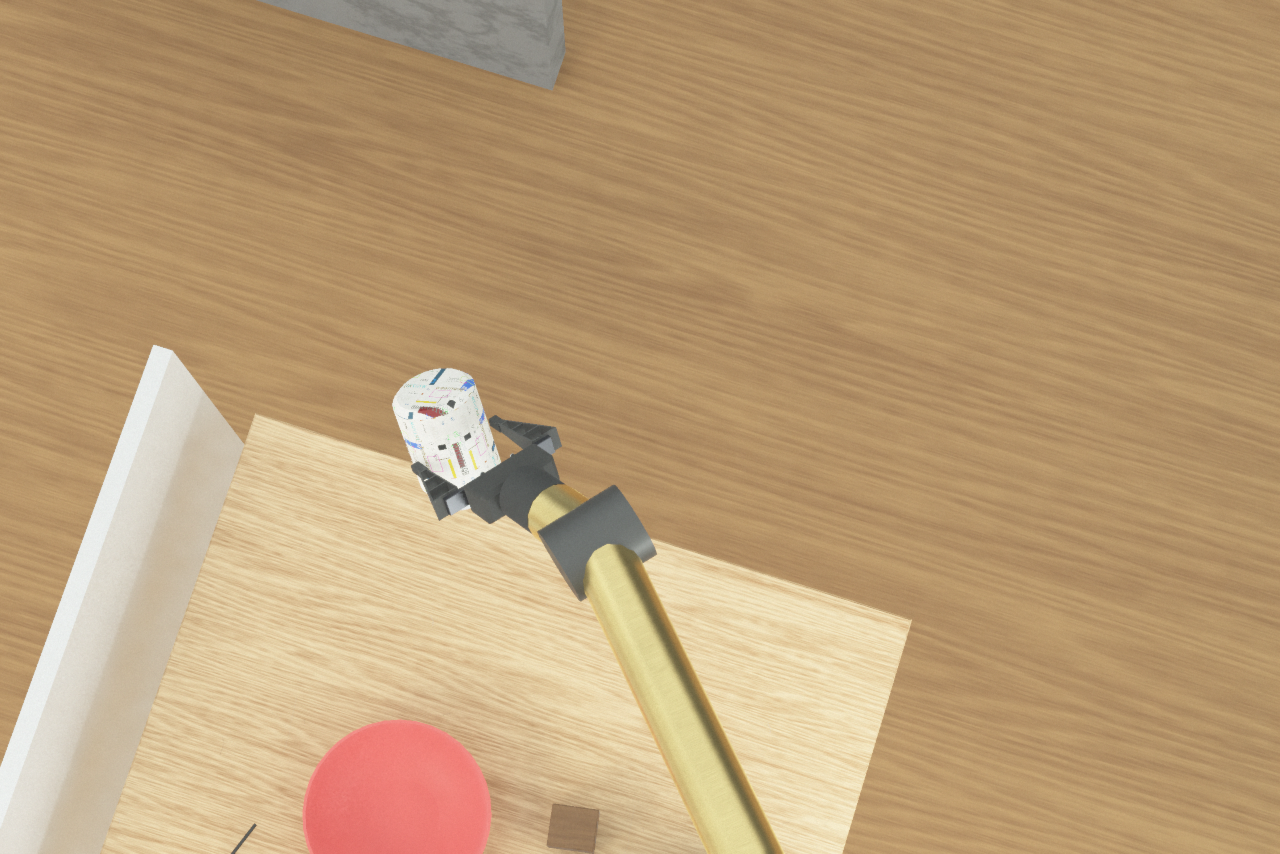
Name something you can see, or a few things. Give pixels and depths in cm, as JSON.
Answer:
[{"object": "jar", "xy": [446, 425], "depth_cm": 247.2}]

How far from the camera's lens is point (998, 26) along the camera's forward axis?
12.557ft

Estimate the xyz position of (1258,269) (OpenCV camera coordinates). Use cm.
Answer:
(87.5, -22.3, 375.8)

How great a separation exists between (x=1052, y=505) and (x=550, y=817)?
1.282 metres

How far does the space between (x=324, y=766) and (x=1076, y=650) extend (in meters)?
1.361

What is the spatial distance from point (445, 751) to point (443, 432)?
1.226 ft

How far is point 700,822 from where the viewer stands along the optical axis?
2151 mm

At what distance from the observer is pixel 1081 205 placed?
3.776m

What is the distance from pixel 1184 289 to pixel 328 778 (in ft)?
5.354

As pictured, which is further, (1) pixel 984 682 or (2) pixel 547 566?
(1) pixel 984 682

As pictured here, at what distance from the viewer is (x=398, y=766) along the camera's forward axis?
2688 mm

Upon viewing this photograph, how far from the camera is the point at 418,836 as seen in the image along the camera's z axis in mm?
2676

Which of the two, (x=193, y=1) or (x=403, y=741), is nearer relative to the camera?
(x=403, y=741)

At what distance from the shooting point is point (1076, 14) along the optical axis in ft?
12.570

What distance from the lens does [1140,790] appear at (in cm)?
361.6

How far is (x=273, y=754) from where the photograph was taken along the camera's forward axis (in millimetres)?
2696

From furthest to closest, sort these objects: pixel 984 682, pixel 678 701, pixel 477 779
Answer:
1. pixel 984 682
2. pixel 477 779
3. pixel 678 701

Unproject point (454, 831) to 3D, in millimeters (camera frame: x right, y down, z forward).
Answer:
(-187, 407, 2672)
